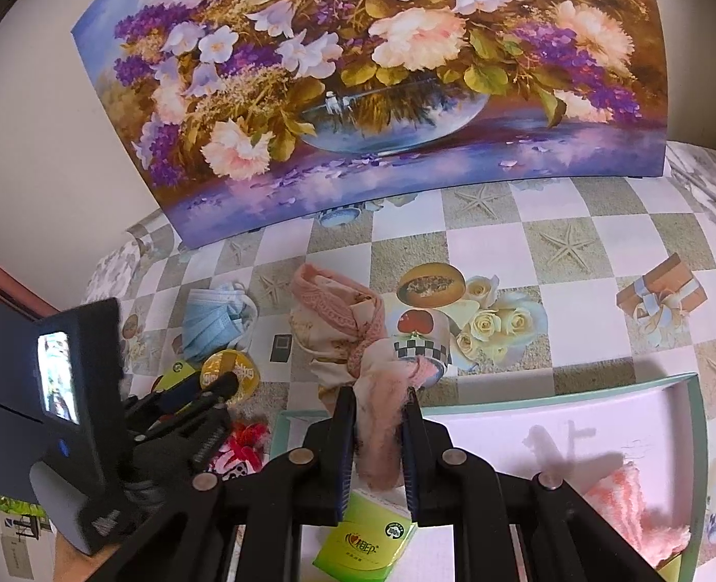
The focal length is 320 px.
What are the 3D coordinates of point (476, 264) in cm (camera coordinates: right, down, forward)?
(9.2, -2.2, 23.5)

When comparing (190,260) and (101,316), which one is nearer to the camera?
(101,316)

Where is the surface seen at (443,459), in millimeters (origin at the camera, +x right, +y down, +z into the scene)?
(22, 43, 71)

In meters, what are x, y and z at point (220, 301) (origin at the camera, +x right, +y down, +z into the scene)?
(-0.133, 0.009, 0.283)

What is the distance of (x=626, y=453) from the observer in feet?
0.415

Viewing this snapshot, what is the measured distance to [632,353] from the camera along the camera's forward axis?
0.511 ft

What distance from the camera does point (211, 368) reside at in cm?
24.9

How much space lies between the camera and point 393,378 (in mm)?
112

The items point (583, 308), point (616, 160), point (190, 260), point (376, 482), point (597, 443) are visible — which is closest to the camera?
point (376, 482)

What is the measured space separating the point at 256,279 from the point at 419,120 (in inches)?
8.73

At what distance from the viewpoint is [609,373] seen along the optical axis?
0.520 feet

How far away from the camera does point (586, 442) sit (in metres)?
0.143

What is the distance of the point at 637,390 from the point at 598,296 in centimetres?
7.8

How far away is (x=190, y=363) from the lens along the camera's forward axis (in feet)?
0.982

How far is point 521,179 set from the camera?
0.845 ft

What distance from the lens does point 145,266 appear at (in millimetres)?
453

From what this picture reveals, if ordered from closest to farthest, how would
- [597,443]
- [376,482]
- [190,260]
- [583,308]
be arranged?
1. [376,482]
2. [597,443]
3. [583,308]
4. [190,260]

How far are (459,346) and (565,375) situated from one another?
7.8cm

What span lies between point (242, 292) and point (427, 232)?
182 millimetres

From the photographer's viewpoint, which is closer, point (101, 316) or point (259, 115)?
point (101, 316)

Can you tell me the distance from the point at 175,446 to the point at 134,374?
0.298 metres

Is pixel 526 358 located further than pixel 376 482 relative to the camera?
Yes

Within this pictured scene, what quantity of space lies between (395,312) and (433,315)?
0.030 metres
